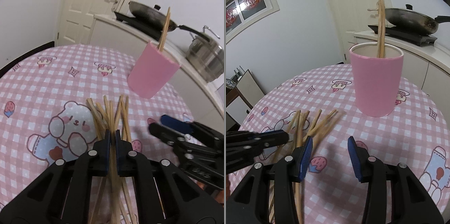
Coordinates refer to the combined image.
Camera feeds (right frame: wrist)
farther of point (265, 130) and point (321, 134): point (265, 130)
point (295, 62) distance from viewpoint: 132 cm
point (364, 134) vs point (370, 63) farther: point (364, 134)
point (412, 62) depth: 27 cm
